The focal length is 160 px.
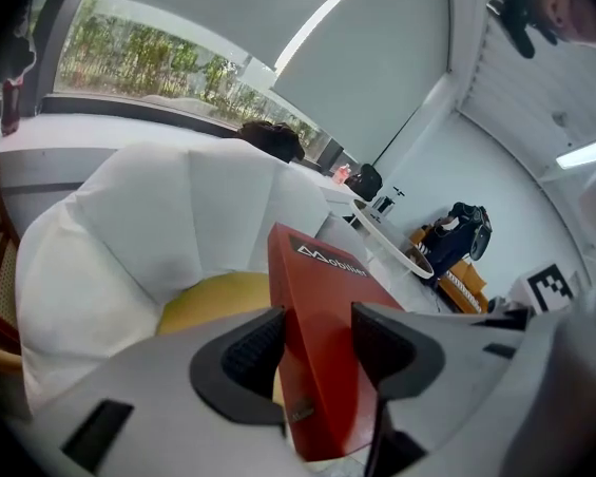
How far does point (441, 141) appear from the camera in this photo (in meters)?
1.769

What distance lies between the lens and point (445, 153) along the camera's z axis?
177.7 cm

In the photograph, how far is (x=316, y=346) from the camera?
8.2cm

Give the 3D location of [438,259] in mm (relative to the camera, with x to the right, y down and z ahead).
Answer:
(1983, 331, 1773)

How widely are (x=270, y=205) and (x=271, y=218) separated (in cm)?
4.0

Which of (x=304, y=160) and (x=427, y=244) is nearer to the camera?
(x=304, y=160)

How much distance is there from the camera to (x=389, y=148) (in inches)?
63.48

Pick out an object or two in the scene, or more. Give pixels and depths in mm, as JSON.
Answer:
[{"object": "book", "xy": [322, 349], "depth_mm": 81}]

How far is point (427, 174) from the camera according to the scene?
2.038 metres

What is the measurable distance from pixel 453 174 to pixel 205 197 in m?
3.246

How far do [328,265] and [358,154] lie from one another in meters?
1.577

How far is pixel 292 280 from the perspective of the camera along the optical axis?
115 millimetres

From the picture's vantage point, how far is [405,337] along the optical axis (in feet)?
0.169

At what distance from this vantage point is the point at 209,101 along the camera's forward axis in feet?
1.772

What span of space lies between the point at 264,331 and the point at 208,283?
13.84 inches

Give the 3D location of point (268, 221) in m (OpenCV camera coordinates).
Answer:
(-0.085, -0.049, 0.452)

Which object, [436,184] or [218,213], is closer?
[218,213]
